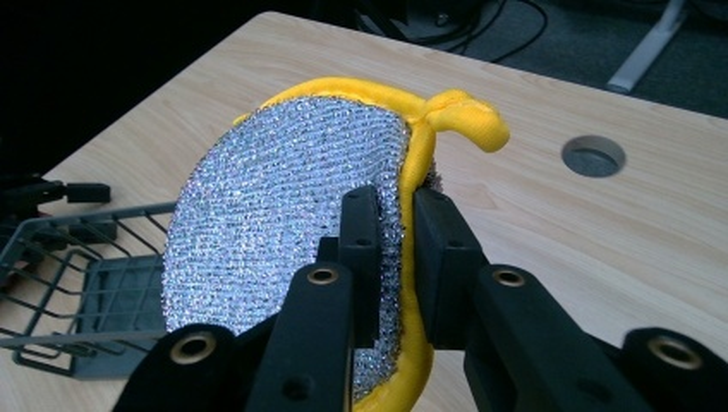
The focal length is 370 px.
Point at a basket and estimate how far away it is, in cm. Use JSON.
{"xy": [81, 320], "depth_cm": 29.3}
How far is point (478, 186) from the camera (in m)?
0.328
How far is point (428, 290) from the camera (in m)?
0.083
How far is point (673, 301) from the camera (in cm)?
24.4
